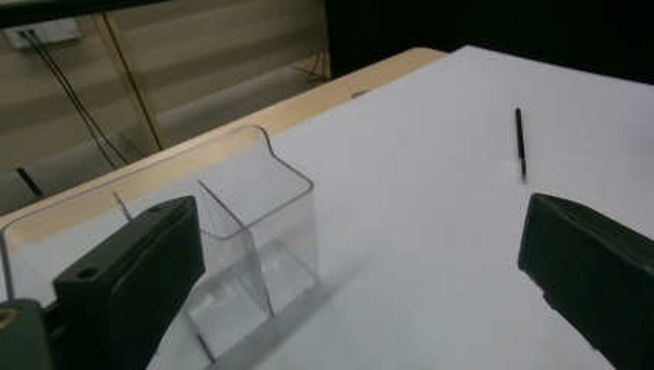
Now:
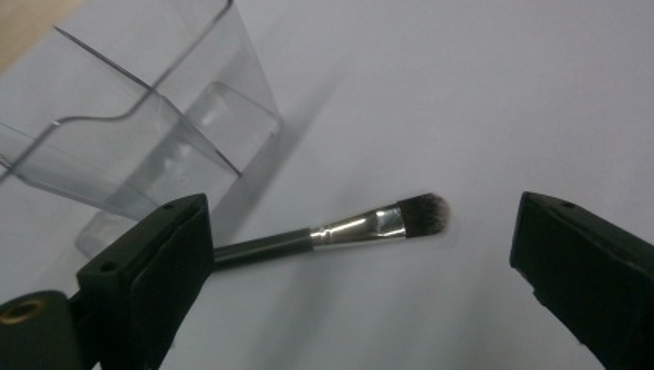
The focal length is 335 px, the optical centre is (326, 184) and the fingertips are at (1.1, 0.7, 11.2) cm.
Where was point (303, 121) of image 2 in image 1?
[336, 284]
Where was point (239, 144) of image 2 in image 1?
[279, 290]
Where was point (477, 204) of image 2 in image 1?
out of view
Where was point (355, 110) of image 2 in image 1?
[382, 284]
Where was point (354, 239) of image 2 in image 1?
out of view
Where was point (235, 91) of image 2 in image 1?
[288, 250]
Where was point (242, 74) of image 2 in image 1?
[298, 238]
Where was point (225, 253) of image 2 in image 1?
out of view
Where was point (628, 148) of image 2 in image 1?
out of view
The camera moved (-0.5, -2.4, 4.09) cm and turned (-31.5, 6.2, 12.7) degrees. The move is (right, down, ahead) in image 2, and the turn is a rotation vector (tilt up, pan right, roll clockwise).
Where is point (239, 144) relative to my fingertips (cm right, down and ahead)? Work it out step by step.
In image 1: (279, 290)
Lens distortion: small
With the camera's turn undone = (279, 290) rotated by (31.5, -6.2, -12.7) degrees = (246, 114)
Shift in y = 114 − 144 = -30 px
Pixels from centre = 114 − 184 = -70 px
Depth = (focal length × move down − pixels from centre × move ahead) ÷ shift = (335 × (-2.4) − (-70) × 4.09) ÷ (-30) = (-804 − (-286.3)) ÷ (-30) = -517.7 ÷ (-30) = 17.3 cm
Right of the camera = (x − centre x) × depth ÷ focal length = (239 − 326) × 17.3 ÷ 335 = -4.5 cm
Down from the camera = (y − centre y) × depth ÷ focal length = (144 − 184) × 17.3 ÷ 335 = -2.1 cm
From the fingertips = (right, down, depth) − fingertips = (-4.5, -2.1, 17.3) − (1.1, 0.7, 11.2) = (-5.6, -2.8, 6.1) cm
Between the fingers? no
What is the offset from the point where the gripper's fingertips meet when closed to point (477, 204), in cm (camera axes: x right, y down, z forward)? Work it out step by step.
In image 1: out of view, so can't triangulate
Estimated depth ≈ 17.0 cm
Right of the camera = (x − centre x) × depth ÷ focal length = (477 − 326) × 17.0 ÷ 335 = 7.7 cm
Down from the camera = (y − centre y) × depth ÷ focal length = (204 − 184) × 17.0 ÷ 335 = 1.0 cm
From the fingertips = (right, down, depth) − fingertips = (7.7, 1.0, 17.0) − (1.1, 0.7, 11.2) = (6.6, 0.3, 5.8) cm
Between the fingers? no
